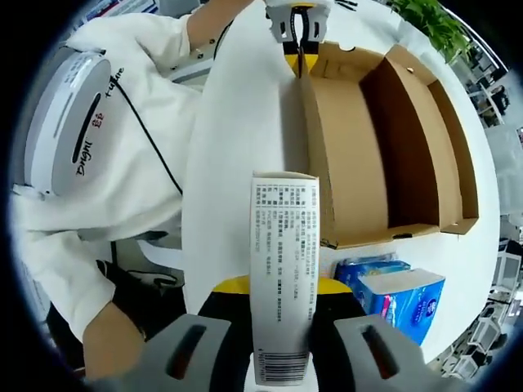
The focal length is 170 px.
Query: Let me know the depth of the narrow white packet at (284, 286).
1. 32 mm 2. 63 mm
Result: 2. 63 mm
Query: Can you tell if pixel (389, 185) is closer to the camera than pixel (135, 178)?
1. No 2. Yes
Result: 1. No
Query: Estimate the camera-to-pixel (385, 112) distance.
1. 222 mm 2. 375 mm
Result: 1. 222 mm
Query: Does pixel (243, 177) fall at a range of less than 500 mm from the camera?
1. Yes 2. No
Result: 1. Yes
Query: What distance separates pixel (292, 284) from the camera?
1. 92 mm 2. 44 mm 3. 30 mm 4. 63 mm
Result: 4. 63 mm
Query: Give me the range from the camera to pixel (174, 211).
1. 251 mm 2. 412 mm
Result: 1. 251 mm
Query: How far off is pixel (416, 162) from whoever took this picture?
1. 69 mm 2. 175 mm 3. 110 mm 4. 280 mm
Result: 2. 175 mm
